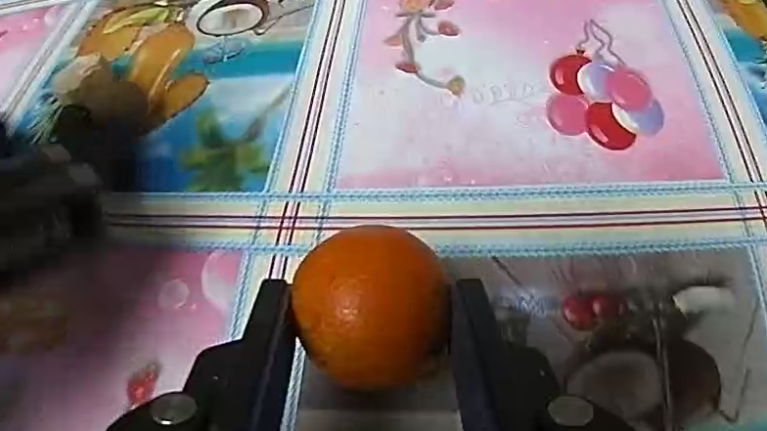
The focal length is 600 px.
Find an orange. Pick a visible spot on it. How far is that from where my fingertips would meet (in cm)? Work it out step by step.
Where the fingertips would meet: at (371, 313), depth ≈ 12.9 cm
Orange: at (371, 294), depth ≈ 10.4 cm
Ahead = object depth - fingertip depth = 10.4 - 12.9 = -2.5 cm
Right of the fingertips ≈ 0.0 cm
Down from the fingertips ≈ -1.0 cm
Distance = sqrt(ahead^2 + right^2 + down^2) = sqrt((-2.5)^2 + 0.0^2 + (-1.0)^2) = 2.7 cm
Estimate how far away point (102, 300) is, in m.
0.158
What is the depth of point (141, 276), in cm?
16.2
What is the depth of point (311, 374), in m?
0.137
